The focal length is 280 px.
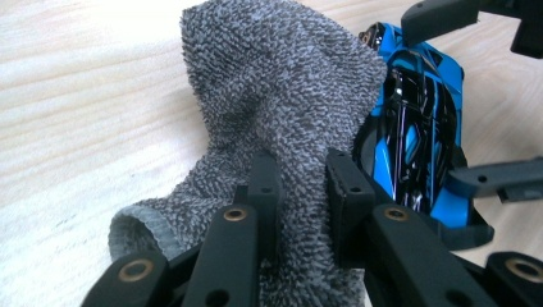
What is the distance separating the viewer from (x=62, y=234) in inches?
4.10

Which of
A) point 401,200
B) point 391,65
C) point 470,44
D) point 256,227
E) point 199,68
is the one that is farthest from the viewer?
point 470,44

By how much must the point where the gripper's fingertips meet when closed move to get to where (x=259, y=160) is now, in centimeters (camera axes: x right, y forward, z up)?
(-1.3, -2.7, 0.5)

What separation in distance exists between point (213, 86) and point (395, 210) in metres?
0.070

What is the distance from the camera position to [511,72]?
24.1cm

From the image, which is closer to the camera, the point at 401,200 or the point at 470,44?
the point at 401,200

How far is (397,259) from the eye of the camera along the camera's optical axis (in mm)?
54

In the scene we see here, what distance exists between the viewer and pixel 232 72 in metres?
0.096

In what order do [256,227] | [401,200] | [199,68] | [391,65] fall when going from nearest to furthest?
[256,227], [199,68], [401,200], [391,65]

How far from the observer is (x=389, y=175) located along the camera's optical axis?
12.5 cm

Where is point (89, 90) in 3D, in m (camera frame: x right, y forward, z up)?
(-0.085, 0.127, 0.029)

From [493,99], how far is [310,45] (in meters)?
0.203

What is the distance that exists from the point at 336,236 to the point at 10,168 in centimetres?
12.4

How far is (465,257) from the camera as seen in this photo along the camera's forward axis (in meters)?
0.150

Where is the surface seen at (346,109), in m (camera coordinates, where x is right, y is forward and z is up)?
(0.027, 0.099, 0.016)

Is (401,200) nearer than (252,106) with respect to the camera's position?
No

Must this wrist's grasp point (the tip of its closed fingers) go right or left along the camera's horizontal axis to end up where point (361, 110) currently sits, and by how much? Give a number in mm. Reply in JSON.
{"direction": "right", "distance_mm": 25}

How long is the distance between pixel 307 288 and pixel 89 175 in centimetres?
9.9

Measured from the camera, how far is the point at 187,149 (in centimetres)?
13.1

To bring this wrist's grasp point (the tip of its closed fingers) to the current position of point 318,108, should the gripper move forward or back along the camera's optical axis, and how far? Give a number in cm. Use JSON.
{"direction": "back", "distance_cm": 2.2}

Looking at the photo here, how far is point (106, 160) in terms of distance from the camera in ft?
0.390

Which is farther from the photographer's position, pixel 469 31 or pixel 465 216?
pixel 469 31

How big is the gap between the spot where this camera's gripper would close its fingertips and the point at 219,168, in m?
0.031

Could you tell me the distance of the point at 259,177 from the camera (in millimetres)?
78

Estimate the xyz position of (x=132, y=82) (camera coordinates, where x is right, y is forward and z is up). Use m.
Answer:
(-0.068, 0.136, 0.035)

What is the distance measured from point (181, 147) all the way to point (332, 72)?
0.250 feet
